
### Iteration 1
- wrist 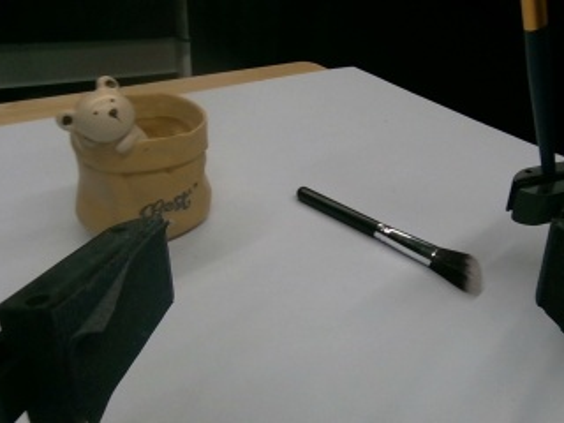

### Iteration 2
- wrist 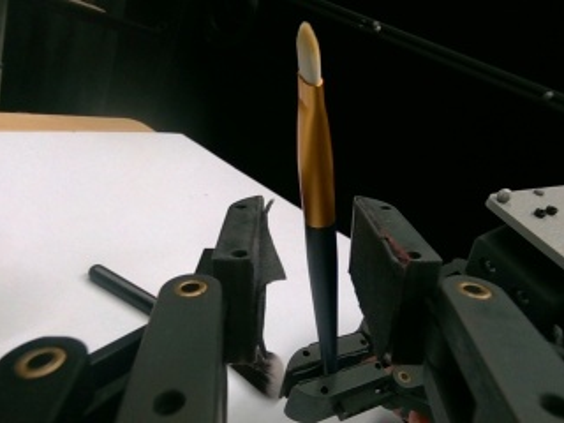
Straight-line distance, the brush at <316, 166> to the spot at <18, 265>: 25 centimetres.
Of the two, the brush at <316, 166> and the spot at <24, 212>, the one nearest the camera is the brush at <316, 166>.
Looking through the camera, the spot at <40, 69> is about 193 centimetres away.
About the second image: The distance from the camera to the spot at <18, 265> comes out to 25 centimetres.
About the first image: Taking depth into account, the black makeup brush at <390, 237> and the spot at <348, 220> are 3 centimetres apart.
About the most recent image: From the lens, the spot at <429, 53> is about 103 centimetres away.
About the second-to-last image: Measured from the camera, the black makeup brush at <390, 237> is 28 centimetres away.
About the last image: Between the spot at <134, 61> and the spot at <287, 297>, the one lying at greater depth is the spot at <134, 61>.
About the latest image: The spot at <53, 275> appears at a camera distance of 25 centimetres.
